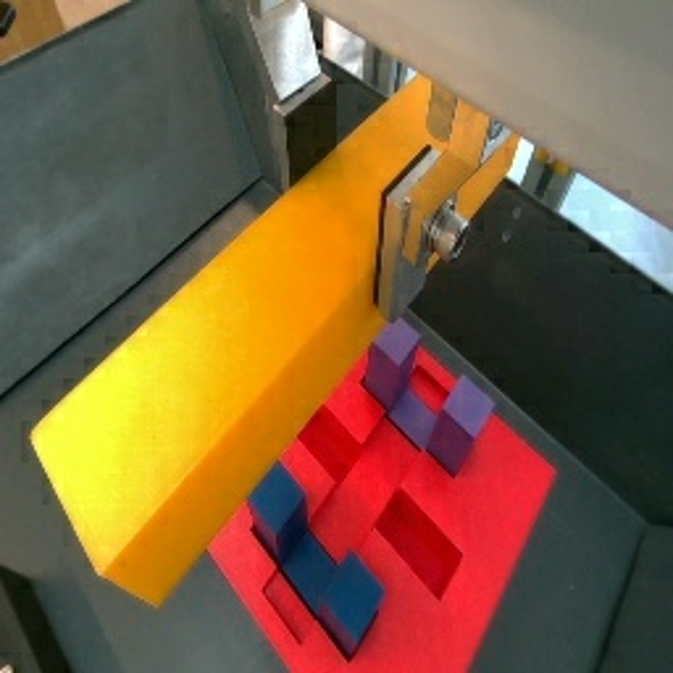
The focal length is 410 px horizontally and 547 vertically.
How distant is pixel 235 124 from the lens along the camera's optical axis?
56.1 centimetres

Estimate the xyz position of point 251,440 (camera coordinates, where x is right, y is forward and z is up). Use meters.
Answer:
(-0.021, 0.110, -0.021)

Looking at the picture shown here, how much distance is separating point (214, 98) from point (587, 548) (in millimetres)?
574

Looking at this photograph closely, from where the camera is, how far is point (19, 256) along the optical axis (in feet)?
1.413

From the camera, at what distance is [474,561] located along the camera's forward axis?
316mm

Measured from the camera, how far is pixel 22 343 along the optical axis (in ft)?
1.418

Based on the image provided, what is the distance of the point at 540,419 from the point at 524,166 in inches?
8.93

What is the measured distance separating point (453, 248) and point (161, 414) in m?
0.079

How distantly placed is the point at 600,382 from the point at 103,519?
0.398 m

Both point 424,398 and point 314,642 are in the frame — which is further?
point 424,398

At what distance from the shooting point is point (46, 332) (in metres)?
0.444

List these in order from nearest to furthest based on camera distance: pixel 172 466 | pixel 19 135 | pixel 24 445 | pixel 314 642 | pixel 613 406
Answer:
pixel 172 466, pixel 314 642, pixel 613 406, pixel 24 445, pixel 19 135

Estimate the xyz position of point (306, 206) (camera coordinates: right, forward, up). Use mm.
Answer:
(-7, 133, 31)

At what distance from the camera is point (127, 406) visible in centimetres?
10.3

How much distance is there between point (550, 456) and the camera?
41.2cm

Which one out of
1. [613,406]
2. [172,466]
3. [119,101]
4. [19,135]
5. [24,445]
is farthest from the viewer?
[119,101]

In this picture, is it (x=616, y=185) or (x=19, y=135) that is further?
(x=19, y=135)

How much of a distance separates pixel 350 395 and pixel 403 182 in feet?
0.917

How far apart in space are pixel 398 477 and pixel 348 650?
0.113 m

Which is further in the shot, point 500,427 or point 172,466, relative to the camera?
point 500,427

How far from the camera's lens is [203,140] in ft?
1.765

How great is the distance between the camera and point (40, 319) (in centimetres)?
44.1

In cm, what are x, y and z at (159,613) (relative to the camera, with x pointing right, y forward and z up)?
(-14.4, 34.4, -17.6)
